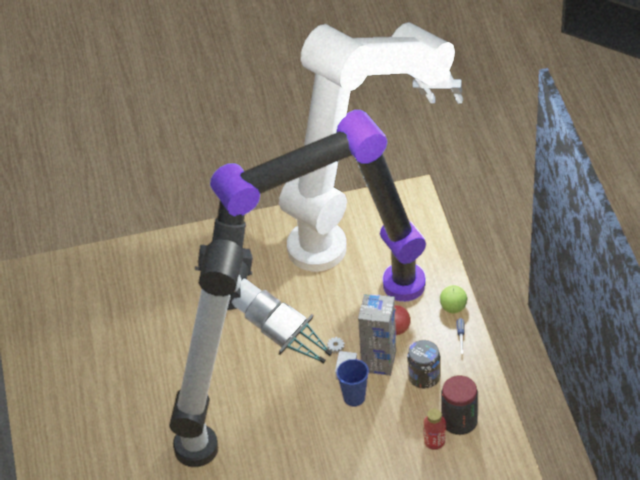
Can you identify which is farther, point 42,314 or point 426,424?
point 42,314

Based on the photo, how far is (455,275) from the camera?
13.725 ft

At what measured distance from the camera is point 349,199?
4.368 m

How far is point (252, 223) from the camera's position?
4332 mm

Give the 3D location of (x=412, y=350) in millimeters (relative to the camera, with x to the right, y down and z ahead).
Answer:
(207, 247, 3920)

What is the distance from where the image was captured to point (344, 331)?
4.089 metres

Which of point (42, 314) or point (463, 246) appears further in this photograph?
point (463, 246)

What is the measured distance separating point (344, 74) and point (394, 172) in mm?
1440

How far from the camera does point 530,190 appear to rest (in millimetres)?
5193

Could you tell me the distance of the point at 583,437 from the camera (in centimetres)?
456.1

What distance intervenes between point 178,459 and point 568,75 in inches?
87.33

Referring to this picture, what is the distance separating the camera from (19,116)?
5.527 meters

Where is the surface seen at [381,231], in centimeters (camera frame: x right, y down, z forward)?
(14.2, -2.0, 404.5)

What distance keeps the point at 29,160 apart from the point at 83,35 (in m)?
0.579

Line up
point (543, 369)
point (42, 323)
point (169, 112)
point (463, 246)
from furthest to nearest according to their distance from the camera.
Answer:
point (169, 112)
point (463, 246)
point (543, 369)
point (42, 323)

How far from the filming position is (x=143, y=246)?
14.112 feet

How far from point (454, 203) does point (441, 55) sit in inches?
45.00
